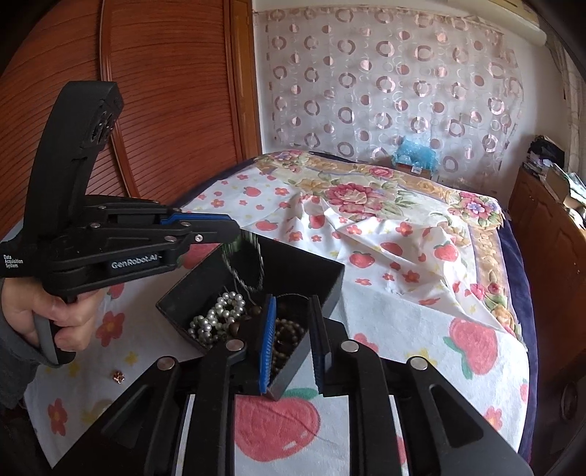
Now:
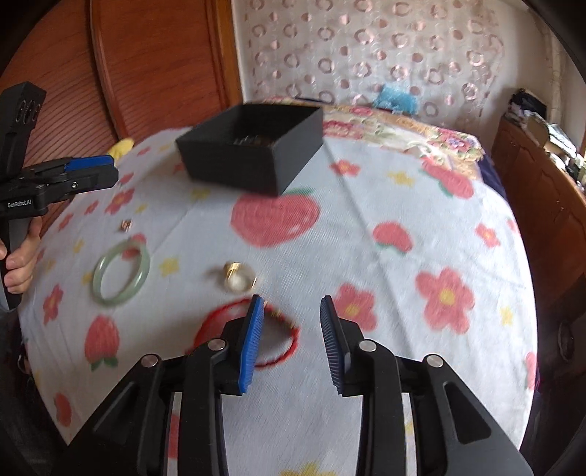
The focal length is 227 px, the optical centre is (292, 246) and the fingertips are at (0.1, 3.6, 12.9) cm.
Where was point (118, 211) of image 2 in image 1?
[109, 346]
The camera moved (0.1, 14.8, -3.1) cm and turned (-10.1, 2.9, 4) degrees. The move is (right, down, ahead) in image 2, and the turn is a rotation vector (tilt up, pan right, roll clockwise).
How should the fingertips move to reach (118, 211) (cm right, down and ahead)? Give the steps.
Match in image 1: (109, 346)
Lens distortion: too large to triangulate
Depth ≈ 22.7 cm
Right of the camera ≈ -22.4 cm
Down from the camera ≈ -4.5 cm
From the fingertips = (right, down, depth) − fingertips = (-22.4, -4.5, 22.7) − (0.1, 3.6, 12.9) = (-22.5, -8.1, 9.8) cm
Between the fingers? no
